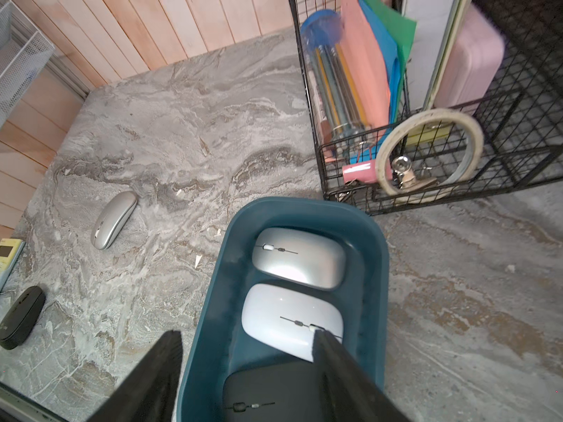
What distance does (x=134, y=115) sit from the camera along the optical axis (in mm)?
533

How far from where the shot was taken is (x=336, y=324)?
0.250m

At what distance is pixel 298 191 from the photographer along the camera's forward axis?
0.343m

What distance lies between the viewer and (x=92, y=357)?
1.033 feet

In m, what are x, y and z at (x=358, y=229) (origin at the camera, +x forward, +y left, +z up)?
(0.258, -0.077, -0.018)

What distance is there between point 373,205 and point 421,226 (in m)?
0.052

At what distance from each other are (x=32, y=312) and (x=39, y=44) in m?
0.607

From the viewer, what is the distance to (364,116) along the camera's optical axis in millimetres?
326

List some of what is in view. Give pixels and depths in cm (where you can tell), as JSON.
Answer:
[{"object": "boxed silver mouse", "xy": [299, 257], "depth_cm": 27.5}, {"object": "white mouse", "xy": [290, 321], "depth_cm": 25.0}, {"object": "black wire basket", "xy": [527, 146]}, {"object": "boxed black mouse", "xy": [269, 398], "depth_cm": 23.0}]

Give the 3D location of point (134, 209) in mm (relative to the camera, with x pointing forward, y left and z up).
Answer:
(410, 277, 2)

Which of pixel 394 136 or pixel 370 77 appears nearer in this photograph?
pixel 394 136

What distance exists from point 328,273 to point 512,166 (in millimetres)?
221

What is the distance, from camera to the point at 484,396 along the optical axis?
224mm

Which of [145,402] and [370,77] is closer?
[145,402]

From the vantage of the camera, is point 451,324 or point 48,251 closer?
point 451,324

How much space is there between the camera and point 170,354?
3.02 inches

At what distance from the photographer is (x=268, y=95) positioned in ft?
1.426

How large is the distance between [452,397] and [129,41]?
2.786 ft
